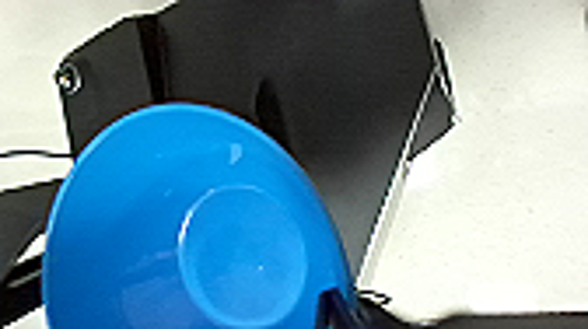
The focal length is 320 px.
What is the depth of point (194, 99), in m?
0.532
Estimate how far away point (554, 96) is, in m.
0.578
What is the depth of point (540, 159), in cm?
60.2
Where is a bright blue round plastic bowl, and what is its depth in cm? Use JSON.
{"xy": [194, 246], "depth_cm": 18.9}
